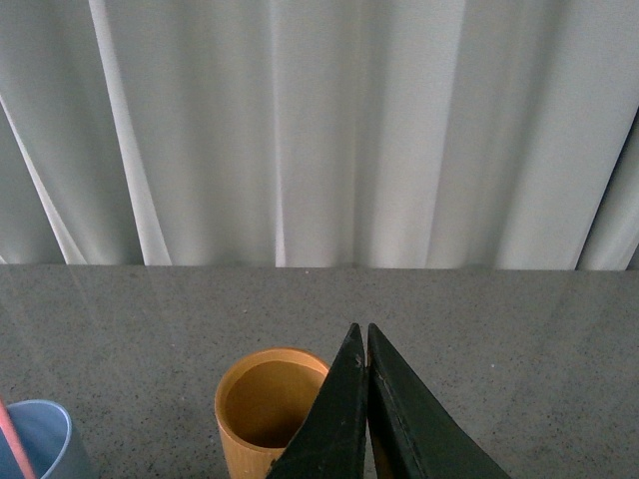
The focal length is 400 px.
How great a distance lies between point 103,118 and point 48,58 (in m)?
0.09

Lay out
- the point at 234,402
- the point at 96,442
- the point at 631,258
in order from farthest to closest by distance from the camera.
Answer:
1. the point at 631,258
2. the point at 96,442
3. the point at 234,402

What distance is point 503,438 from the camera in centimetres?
36.7

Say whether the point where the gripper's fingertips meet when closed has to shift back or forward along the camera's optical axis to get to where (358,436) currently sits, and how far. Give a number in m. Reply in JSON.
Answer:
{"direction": "back", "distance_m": 0.036}

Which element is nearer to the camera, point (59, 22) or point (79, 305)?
point (59, 22)

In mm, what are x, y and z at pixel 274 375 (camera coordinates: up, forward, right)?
(-95, 289, -33)

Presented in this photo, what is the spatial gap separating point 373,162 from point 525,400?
327 mm

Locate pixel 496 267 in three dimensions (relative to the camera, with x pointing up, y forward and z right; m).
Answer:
(-0.036, 0.614, 0.274)

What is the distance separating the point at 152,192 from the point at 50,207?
150 millimetres

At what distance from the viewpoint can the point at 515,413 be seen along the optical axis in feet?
1.27

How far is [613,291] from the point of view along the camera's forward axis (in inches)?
21.53

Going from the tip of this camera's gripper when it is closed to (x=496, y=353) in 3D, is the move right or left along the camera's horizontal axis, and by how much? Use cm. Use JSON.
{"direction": "right", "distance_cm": 19.5}

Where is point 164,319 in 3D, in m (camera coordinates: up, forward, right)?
(-0.096, 0.505, -0.198)

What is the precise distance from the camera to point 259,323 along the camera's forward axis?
0.50 metres

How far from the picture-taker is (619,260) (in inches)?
22.98

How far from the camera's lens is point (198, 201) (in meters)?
0.55

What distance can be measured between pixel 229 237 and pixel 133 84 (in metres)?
0.24

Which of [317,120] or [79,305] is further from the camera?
[79,305]

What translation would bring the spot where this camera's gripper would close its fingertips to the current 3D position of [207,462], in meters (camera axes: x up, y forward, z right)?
(-0.170, 0.248, -0.107)

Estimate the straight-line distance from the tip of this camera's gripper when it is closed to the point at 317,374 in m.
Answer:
0.19

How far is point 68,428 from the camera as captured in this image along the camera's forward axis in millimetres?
259

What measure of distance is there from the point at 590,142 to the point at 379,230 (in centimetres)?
28.5

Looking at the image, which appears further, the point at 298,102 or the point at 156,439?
the point at 298,102

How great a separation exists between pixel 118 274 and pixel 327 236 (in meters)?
0.32

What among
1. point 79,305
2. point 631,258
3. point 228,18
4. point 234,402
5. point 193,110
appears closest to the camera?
point 234,402

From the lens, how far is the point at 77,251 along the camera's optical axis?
59.5 cm

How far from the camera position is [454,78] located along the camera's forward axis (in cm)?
43.5
